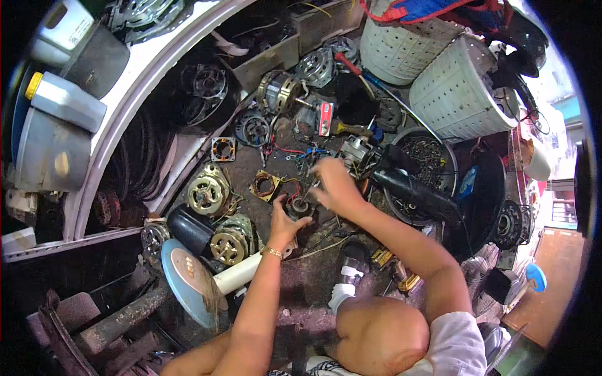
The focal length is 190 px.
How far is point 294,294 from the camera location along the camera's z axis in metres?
0.59

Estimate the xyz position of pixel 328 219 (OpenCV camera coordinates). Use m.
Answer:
(0.108, 0.095, 0.589)

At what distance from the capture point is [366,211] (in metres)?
0.36

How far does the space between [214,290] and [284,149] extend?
0.47 meters

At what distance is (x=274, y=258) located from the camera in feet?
1.35

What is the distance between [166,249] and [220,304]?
0.21 metres

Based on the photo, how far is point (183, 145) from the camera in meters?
0.54

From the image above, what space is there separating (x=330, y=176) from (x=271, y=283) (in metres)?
0.25

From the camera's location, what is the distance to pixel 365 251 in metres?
0.56

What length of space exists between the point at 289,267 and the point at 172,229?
1.307ft

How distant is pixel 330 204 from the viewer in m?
0.38

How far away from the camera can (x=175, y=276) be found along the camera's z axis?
0.35m

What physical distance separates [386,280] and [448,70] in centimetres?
68.6

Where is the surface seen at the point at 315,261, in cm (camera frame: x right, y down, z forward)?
(7.0, 23.6, 59.7)

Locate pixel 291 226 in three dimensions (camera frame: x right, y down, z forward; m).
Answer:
(-0.005, 0.093, 0.473)

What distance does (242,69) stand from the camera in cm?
41.7

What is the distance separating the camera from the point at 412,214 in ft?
1.69
